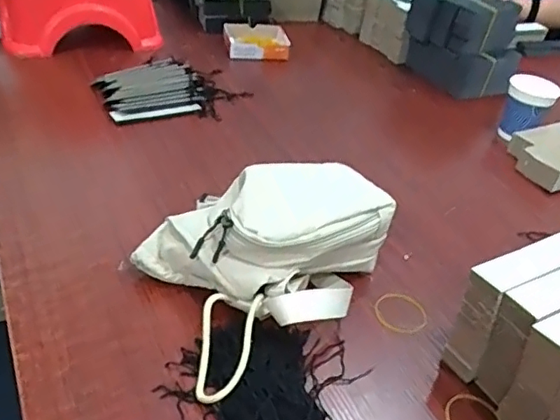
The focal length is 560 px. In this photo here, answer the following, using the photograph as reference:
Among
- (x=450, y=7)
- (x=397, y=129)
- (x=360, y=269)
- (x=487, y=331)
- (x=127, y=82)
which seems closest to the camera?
(x=487, y=331)

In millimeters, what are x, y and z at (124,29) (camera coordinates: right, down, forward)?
(-263, -305, 943)

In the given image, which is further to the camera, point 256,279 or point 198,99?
point 198,99

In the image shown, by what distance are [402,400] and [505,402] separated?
82mm

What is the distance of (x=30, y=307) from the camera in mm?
488

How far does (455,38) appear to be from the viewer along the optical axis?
921 mm

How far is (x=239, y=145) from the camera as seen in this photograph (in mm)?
876

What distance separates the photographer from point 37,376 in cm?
43.5

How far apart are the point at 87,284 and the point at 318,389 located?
23.5cm

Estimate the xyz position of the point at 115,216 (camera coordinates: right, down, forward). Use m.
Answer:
(-0.281, 0.011, 0.954)

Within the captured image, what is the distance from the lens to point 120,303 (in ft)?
1.677

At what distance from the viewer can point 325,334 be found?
1.656 ft

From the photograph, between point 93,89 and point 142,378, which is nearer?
point 142,378

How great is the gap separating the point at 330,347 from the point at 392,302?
0.296 ft

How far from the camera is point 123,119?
2.529ft

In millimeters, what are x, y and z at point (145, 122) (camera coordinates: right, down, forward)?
(-192, -125, 799)

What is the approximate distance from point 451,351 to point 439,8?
643 mm

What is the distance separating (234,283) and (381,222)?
155 mm

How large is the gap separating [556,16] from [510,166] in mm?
872

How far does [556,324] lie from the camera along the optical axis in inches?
15.89

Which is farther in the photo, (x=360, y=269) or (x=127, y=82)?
(x=127, y=82)

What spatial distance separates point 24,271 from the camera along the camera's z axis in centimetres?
51.6

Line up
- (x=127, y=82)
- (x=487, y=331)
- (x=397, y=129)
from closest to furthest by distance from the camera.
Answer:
(x=487, y=331), (x=127, y=82), (x=397, y=129)
